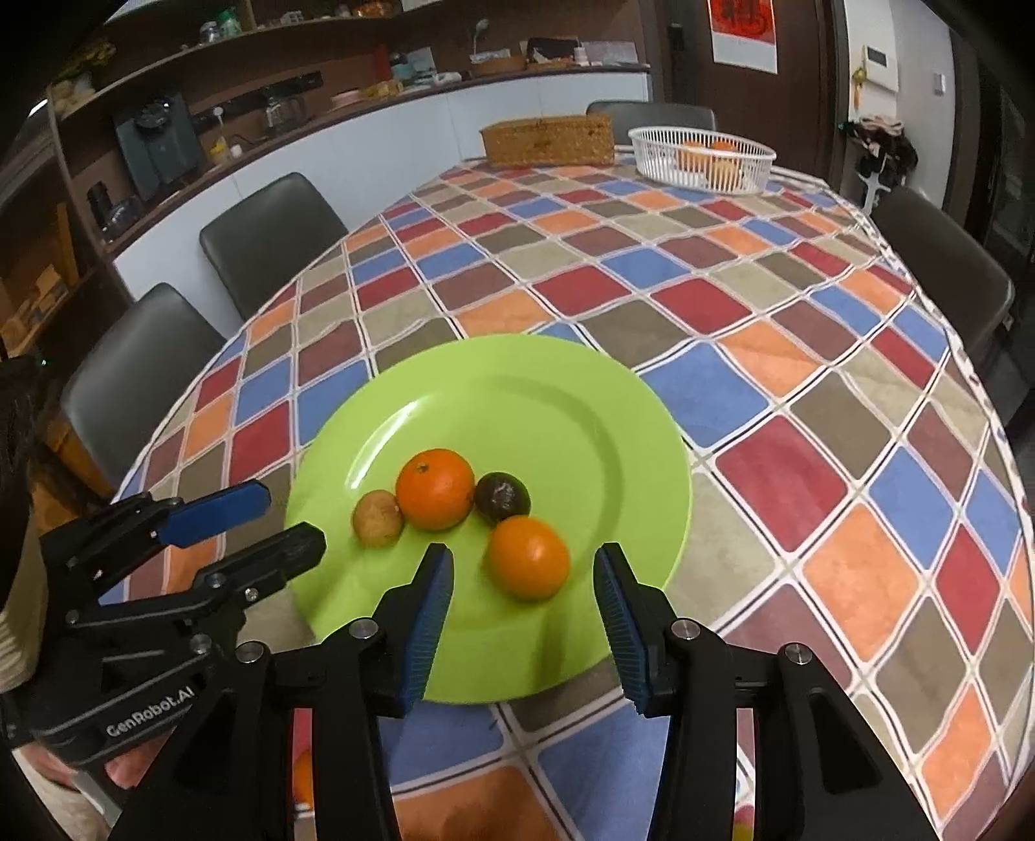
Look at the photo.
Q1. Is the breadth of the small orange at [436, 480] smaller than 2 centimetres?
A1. no

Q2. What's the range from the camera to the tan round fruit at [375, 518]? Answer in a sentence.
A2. The tan round fruit at [375, 518] sits 18.0 centimetres from the camera.

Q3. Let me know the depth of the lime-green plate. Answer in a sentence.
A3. Measured from the camera, the lime-green plate is 23.5 centimetres away.

